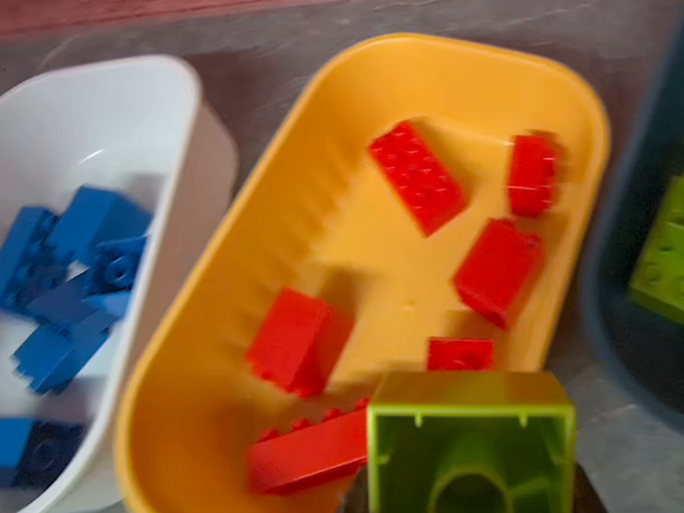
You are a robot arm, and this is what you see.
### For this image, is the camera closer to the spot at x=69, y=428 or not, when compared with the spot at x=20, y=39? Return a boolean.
True

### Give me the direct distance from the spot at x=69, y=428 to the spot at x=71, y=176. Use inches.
6.9 inches

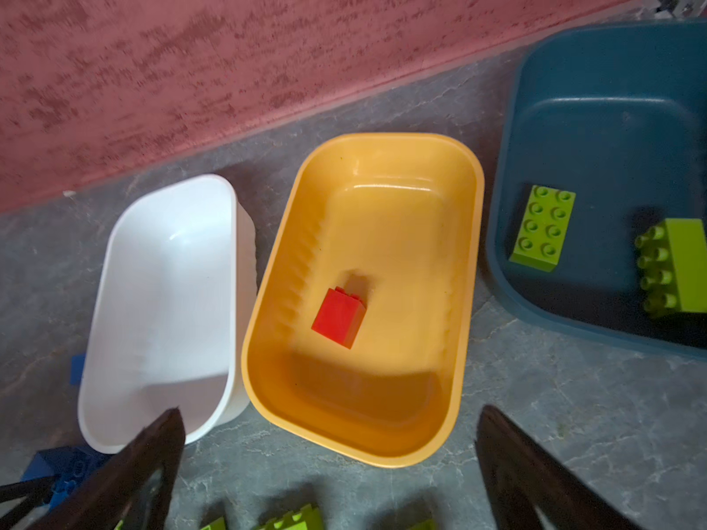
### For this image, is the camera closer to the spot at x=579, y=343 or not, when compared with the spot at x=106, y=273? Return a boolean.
True

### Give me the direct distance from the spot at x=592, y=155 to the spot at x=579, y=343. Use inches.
6.4 inches

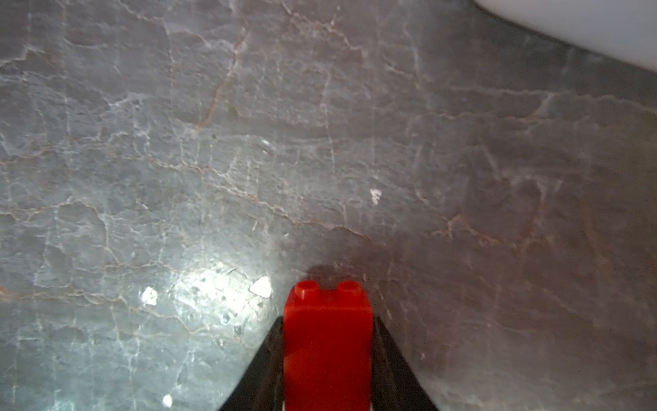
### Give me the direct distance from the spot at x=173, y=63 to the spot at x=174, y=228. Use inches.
2.5 inches

